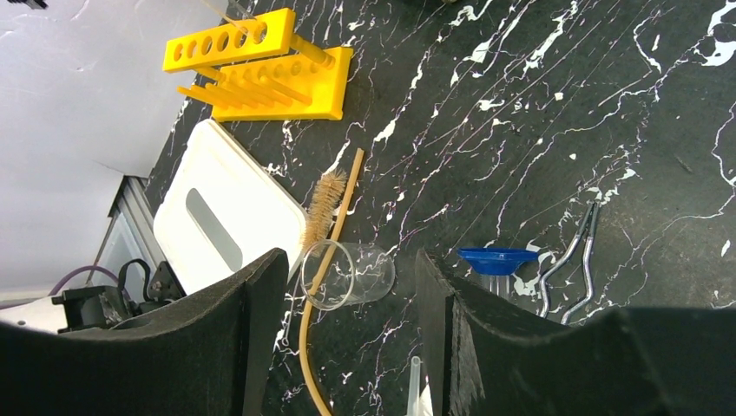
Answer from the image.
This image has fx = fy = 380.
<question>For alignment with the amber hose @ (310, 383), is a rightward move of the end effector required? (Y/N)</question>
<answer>N</answer>
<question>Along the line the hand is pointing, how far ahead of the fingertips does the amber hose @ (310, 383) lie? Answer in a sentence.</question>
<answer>The amber hose @ (310, 383) is 3.2 cm ahead.</answer>
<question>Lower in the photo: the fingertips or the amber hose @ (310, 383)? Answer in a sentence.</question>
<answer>The amber hose @ (310, 383) is lower in the photo.</answer>
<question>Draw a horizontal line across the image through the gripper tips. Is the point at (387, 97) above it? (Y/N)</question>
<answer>Y.</answer>
